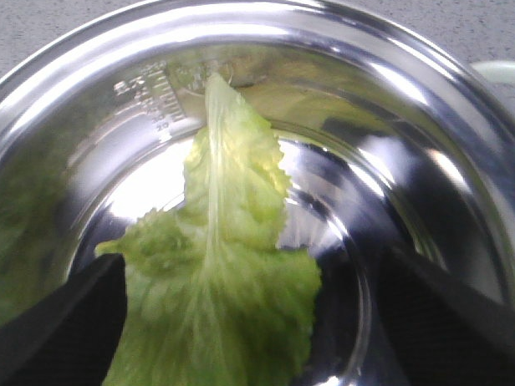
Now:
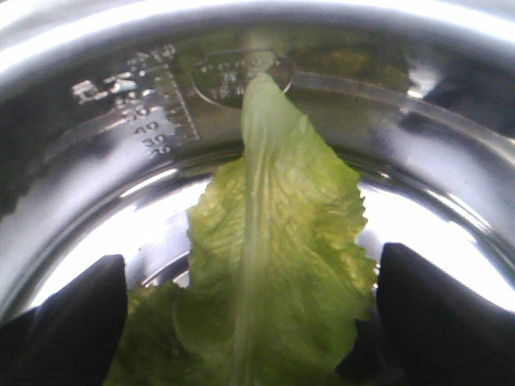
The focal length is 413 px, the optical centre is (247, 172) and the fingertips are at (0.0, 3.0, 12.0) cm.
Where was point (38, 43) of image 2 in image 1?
[95, 65]
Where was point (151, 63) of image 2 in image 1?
[154, 70]
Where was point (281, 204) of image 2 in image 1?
[229, 142]
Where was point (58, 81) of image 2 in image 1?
[106, 82]
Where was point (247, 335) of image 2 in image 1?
[214, 216]
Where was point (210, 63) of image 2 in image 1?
[185, 69]
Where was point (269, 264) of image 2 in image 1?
[224, 176]
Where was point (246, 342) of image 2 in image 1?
[214, 220]
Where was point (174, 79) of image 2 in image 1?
[166, 79]
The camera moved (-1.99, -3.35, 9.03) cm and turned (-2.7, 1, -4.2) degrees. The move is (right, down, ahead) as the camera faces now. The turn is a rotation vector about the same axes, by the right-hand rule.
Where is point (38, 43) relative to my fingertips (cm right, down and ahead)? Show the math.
Match in image 1: (95, 65)
Lens distortion: small
Without the rotation = (95, 65) rotated by (2.7, -1, 4.2) degrees = (94, 32)
Disparity in x = 94 - 38 = 56 px
Pixels from centre = 94 - 247 = -153 px
Depth = (focal length × move right - pixels from centre × move ahead) / disparity = (413 × (-1.99) - (-153) × 9.03) / 56 = (-821.87 - (-1381.59)) / 56 = 559.72 / 56 = 10.0 cm
Right of the camera = (x - centre x) × depth / focal length = (38 - 247) × 10.0 / 413 = -5.1 cm
Down from the camera = (y - centre y) × depth / focal length = (43 - 172) × 10.0 / 413 = -3.1 cm
Offset = (right, down, depth) - fingertips = (-5.1, -3.1, 10.0) - (0.0, 3.0, 12.0) = (-5.1, -6.1, -2.0) cm
Would the fingertips close on that exact spot? no
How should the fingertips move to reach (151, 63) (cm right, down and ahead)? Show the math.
Match in image 1: (154, 70)
Lens distortion: small
Without the rotation = (154, 70) rotated by (2.7, -1, 4.2) degrees = (154, 42)
Disparity in y = 42 - 63 = -21 px
Pixels from centre = 42 - 172 = -130 px
Depth = (focal length × move down - pixels from centre × move ahead) / disparity = (413 × (-3.35) - (-130) × 9.03) / (-21) = (-1383.55 - (-1173.9)) / (-21) = -209.65 / (-21) = 10.0 cm
Right of the camera = (x - centre x) × depth / focal length = (151 - 247) × 10.0 / 413 = -2.3 cm
Down from the camera = (y - centre y) × depth / focal length = (63 - 172) × 10.0 / 413 = -2.6 cm
Offset = (right, down, depth) - fingertips = (-2.3, -2.6, 10.0) - (0.0, 3.0, 12.0) = (-2.3, -5.6, -2.0) cm
Would the fingertips close on that exact spot? no
